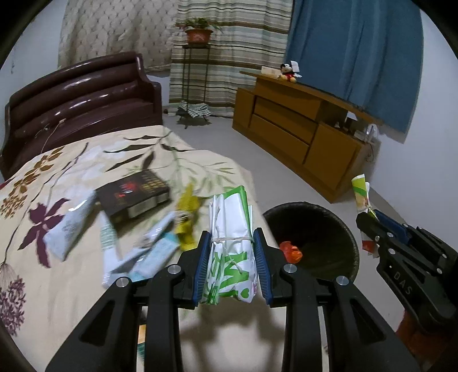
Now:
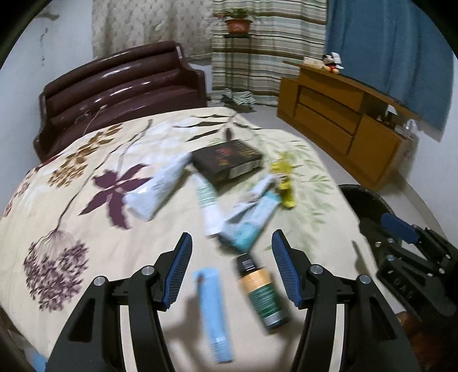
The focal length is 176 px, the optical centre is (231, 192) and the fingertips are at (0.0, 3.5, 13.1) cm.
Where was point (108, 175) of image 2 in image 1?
[39, 209]
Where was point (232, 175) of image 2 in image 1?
[131, 215]
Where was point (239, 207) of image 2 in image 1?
[131, 253]
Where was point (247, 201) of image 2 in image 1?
[140, 246]
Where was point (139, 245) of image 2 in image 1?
[56, 285]
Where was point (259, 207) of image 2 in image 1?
[153, 253]
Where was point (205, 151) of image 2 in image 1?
[108, 188]
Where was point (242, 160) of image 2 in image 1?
[144, 197]
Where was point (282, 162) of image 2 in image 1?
[187, 195]
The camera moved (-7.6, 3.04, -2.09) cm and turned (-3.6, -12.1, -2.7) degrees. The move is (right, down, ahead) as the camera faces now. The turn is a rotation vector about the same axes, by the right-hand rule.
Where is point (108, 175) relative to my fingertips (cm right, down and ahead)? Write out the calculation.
In image 1: (39, 209)
Lens distortion: too large to triangulate
Depth by eye ≈ 23.9 cm
Right of the camera ≈ -20.5 cm
Down from the camera ≈ -2.7 cm
Offset = (right, down, depth) − fingertips = (-20.5, -2.7, 23.9) − (0.0, 3.5, 13.1) = (-20.5, -6.2, 10.8) cm
If I closed now, would that point be between the fingertips? no
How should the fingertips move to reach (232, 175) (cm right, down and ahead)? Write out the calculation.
In image 1: (131, 215)
Lens distortion: too large to triangulate
Depth by eye ≈ 22.1 cm
Right of the camera = (x − centre x) × depth / focal length = (232 − 231) × 22.1 / 176 = 0.1 cm
Down from the camera = (y − centre y) × depth / focal length = (175 − 192) × 22.1 / 176 = -2.1 cm
Offset = (right, down, depth) − fingertips = (0.1, -2.1, 22.1) − (0.0, 3.5, 13.1) = (0.1, -5.6, 9.0) cm
If I closed now, would that point be between the fingertips? no
